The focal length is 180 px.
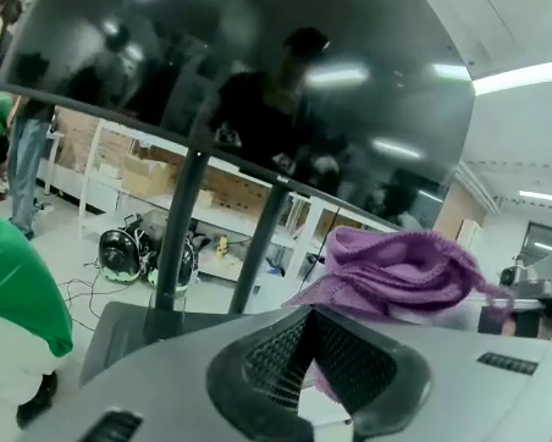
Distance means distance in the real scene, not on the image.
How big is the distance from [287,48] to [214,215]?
136.0cm

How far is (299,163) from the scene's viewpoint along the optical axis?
309 mm

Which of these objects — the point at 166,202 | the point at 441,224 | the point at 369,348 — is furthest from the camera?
the point at 441,224

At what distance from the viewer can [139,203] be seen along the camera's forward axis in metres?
1.869

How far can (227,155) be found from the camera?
10.97 inches

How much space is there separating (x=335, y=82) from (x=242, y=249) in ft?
5.697

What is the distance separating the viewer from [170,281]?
0.400 meters

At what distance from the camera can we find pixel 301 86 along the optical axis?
0.266 m

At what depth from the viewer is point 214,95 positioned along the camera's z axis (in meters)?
0.244

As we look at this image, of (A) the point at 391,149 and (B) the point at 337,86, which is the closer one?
(B) the point at 337,86

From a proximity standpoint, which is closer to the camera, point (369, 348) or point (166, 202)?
point (369, 348)

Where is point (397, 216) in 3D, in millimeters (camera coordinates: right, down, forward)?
(308, -10, 408)

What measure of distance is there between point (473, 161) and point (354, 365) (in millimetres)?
4315

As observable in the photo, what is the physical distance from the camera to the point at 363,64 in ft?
0.876

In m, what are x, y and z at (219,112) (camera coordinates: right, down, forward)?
(-0.089, -0.160, 0.254)

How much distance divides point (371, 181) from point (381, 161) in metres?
0.050

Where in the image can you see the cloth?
(397, 272)

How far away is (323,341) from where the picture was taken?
91mm
